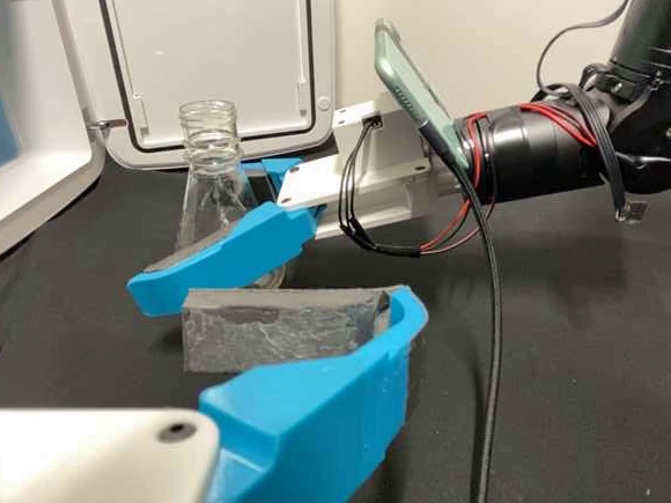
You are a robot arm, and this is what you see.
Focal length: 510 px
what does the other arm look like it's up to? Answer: reaching for or gripping a glass flask
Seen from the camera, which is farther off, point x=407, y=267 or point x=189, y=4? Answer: point x=189, y=4
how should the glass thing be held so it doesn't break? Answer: grip it gently but firmly and keep it upright, since glass can crack or slip.
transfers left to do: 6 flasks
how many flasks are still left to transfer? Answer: 6 flasks
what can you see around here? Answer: a glass flask, blue gripper fingers, a black robot arm, a phone, cables, white casing
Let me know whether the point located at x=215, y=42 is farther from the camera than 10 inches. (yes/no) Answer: yes
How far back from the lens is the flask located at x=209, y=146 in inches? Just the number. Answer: 12.3
